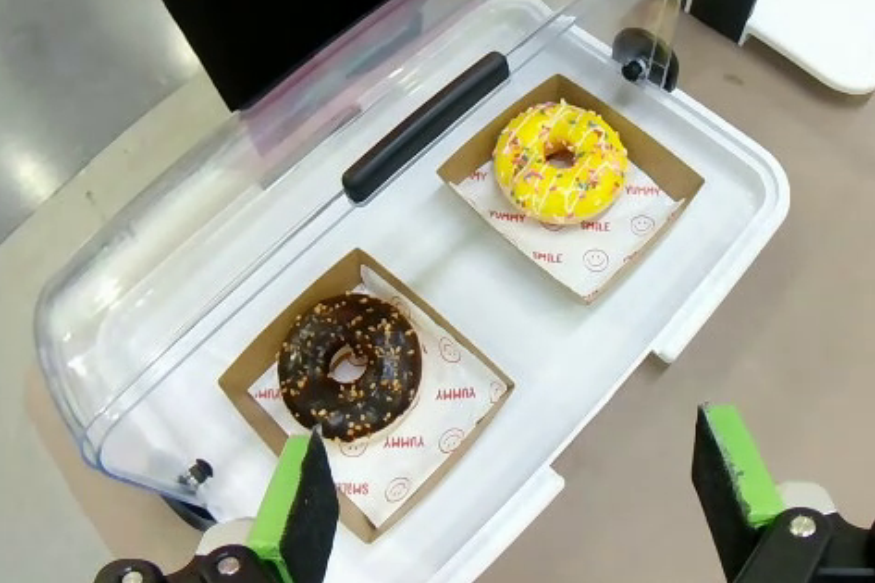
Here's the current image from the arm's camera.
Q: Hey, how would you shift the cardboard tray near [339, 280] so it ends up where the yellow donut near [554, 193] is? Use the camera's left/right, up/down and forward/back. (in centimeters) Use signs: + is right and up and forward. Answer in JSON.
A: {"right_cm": 14.3, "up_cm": 5.8, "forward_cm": 1.6}
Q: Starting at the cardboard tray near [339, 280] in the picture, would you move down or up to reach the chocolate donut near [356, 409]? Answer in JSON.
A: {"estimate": "down"}
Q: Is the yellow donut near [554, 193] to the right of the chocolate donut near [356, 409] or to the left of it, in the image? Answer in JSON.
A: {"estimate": "right"}
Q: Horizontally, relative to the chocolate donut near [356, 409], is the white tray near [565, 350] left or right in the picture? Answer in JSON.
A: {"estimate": "right"}
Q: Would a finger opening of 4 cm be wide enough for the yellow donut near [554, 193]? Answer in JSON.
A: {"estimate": false}
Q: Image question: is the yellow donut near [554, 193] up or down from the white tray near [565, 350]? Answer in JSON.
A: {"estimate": "up"}
